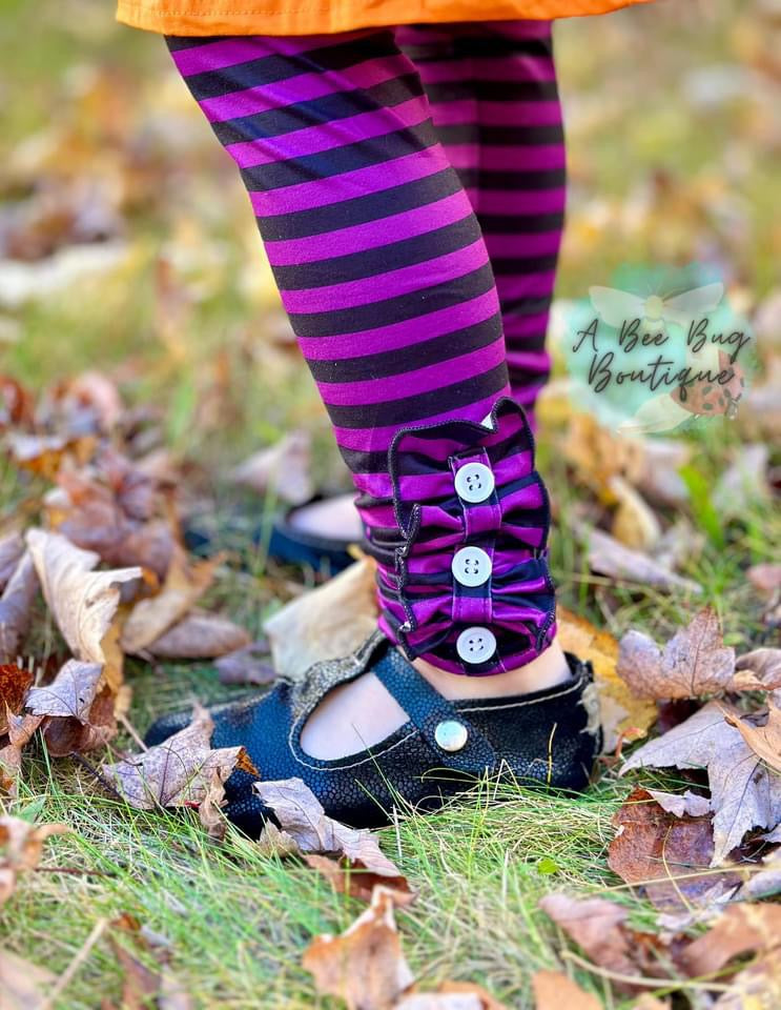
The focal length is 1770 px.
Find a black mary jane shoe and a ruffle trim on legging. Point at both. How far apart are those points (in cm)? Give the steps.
Black mary jane shoe: pixel (410, 749), depth: about 58.9 cm
Ruffle trim on legging: pixel (468, 546), depth: about 57.1 cm
Offset in the image plane: about 7.1 cm
Depth offset = 58.9 - 57.1 = 1.8 cm
Total distance = sqrt(offset in the image plane^2 + depth offset^2) = sqrt(7.1^2 + 1.8^2) = 7.3 cm
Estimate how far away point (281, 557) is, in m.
0.780
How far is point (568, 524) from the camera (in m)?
0.759
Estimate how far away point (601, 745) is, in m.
0.620
